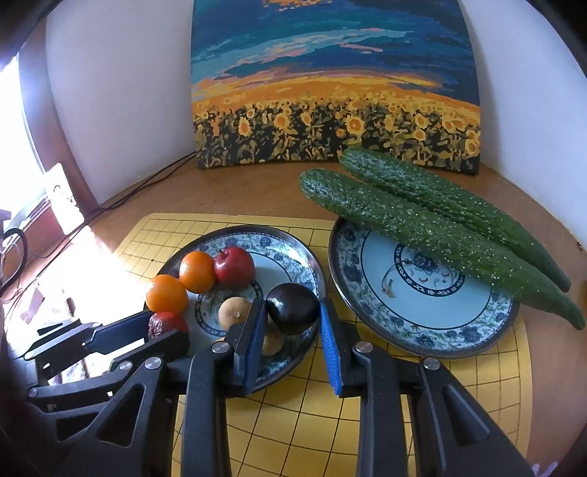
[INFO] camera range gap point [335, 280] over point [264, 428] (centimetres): 5
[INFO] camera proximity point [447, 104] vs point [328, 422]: point [328, 422]
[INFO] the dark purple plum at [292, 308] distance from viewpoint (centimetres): 11
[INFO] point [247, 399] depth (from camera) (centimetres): 12
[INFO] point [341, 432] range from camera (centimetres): 9
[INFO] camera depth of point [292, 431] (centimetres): 10
